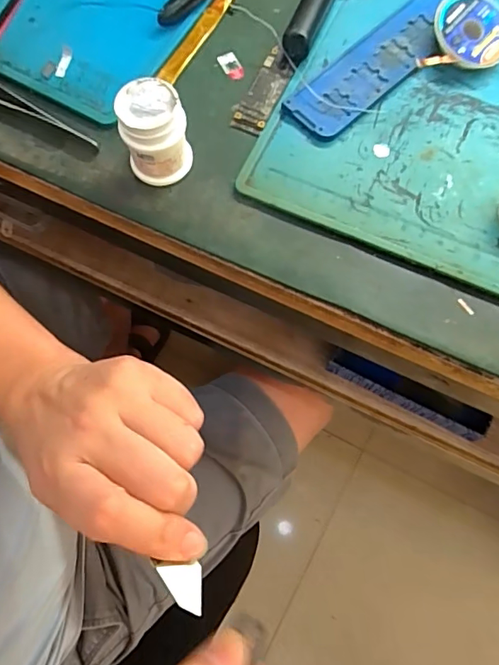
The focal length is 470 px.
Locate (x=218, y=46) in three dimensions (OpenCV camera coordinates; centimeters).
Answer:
(-1.9, -17.0, 30.8)

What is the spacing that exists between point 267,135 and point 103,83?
0.343ft

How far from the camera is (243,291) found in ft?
0.919

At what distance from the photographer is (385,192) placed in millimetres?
268

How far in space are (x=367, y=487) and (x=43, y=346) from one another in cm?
81.5

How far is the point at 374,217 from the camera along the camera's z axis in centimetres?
26.3

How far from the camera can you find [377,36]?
0.298 m

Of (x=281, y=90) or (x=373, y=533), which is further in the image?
(x=373, y=533)

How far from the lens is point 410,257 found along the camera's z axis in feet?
0.835

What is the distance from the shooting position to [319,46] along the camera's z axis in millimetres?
298

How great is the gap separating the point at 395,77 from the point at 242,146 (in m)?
0.097

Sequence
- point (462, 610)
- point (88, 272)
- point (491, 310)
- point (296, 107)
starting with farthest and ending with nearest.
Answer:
point (462, 610)
point (88, 272)
point (296, 107)
point (491, 310)

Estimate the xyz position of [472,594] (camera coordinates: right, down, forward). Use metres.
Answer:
(0.418, 0.493, 0.832)

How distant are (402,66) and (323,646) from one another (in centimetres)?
93.3

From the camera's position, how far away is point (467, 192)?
0.266 metres

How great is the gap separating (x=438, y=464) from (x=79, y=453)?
86.4cm

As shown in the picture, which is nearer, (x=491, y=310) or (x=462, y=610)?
(x=491, y=310)

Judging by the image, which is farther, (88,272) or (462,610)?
(462,610)

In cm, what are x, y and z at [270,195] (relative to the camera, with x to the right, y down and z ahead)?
(1.2, -7.3, 27.0)

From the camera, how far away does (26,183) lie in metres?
0.293

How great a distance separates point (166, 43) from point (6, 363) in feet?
0.698

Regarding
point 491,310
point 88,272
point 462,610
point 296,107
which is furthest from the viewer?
point 462,610

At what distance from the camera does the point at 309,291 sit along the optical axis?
0.823ft
